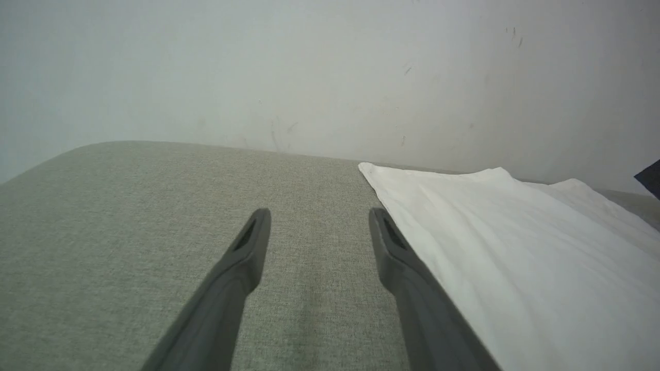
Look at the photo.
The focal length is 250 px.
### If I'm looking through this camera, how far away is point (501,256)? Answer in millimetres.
214 mm

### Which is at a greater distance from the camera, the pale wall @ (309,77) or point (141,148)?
The pale wall @ (309,77)

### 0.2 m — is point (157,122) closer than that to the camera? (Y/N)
N

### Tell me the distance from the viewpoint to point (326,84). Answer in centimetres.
45.5 cm

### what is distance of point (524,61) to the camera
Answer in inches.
16.9 in

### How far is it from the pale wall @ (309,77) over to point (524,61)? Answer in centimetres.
37.4 cm

